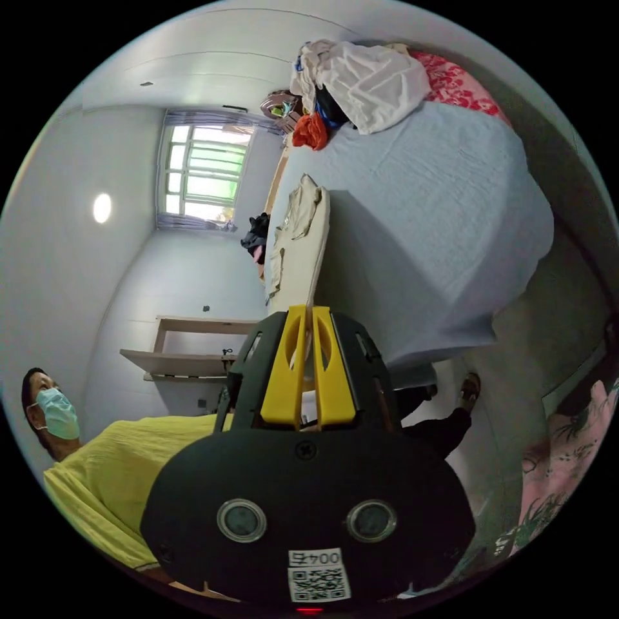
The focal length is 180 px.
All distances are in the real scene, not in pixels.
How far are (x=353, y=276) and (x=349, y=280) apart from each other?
0.013 meters

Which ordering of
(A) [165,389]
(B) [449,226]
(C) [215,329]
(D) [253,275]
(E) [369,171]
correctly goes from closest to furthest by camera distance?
(B) [449,226] < (E) [369,171] < (A) [165,389] < (C) [215,329] < (D) [253,275]

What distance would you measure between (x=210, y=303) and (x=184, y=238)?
233.8 centimetres

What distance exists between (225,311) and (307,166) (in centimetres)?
326.8

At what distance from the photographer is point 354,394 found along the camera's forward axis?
0.066 meters

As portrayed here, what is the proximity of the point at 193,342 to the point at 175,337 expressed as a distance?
0.427 m

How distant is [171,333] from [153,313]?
557 millimetres

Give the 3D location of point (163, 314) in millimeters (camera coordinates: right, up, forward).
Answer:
(-2909, -10, 2829)

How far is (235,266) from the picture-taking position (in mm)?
4031

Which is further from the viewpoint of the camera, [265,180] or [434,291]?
[265,180]

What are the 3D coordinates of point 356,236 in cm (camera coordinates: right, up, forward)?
(10.3, 17.6, 38.0)

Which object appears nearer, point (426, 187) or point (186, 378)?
point (426, 187)

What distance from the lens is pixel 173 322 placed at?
2679 mm

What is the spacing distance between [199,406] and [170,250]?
12.372ft

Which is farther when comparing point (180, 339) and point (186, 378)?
point (180, 339)

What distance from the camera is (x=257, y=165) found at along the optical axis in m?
3.346

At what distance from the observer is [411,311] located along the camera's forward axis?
250mm

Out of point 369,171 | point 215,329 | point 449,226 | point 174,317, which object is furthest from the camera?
point 215,329

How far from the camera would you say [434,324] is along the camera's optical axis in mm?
212

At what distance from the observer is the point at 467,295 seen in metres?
0.171

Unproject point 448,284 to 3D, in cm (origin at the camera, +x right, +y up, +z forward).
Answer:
(18.3, 4.0, 19.6)

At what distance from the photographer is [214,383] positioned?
2549mm

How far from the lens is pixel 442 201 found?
0.192m
